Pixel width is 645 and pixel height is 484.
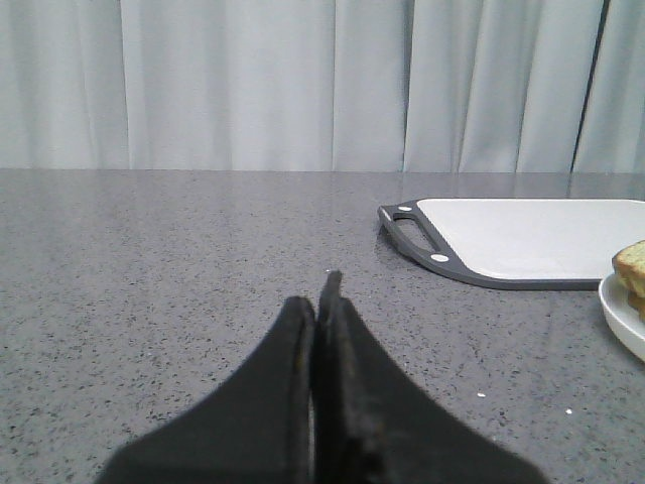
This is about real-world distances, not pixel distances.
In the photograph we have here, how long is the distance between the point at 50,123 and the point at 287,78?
359 millimetres

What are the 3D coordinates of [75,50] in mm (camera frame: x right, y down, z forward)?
(-352, -239, 706)

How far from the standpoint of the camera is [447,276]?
0.41 m

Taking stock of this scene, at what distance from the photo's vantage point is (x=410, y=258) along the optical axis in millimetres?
450

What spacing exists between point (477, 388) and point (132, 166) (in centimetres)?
65.1

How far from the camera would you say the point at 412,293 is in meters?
0.39

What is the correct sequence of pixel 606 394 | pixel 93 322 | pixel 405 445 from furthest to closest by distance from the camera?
pixel 93 322, pixel 606 394, pixel 405 445

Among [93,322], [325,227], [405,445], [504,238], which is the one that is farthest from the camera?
[325,227]

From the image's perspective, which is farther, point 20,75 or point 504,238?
point 20,75

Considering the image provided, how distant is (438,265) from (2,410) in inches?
12.39

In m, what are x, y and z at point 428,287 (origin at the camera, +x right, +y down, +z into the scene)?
(0.084, 0.054, 0.395)

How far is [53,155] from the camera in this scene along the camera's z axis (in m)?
0.76

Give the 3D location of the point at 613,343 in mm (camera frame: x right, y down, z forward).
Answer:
(188, 80, 323)

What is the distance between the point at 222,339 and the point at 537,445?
0.19 metres

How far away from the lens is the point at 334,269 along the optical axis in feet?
1.40

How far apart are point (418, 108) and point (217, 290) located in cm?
50.3

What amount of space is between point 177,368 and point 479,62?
2.137ft

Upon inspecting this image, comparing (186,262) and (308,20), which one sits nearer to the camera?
(186,262)

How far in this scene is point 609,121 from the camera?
0.80m

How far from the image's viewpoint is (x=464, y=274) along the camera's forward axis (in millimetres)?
404

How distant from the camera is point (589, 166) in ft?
2.70

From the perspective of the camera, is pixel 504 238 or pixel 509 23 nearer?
pixel 504 238

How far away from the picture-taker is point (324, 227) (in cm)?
53.2
